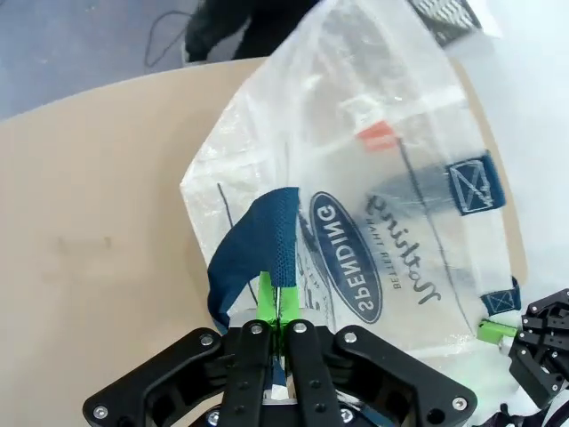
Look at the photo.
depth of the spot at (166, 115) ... 36.4 cm.
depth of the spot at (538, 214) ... 97.7 cm.
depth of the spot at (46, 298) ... 28.2 cm.
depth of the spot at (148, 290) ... 33.1 cm.
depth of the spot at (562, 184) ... 85.2 cm.
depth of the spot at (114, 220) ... 32.7 cm.
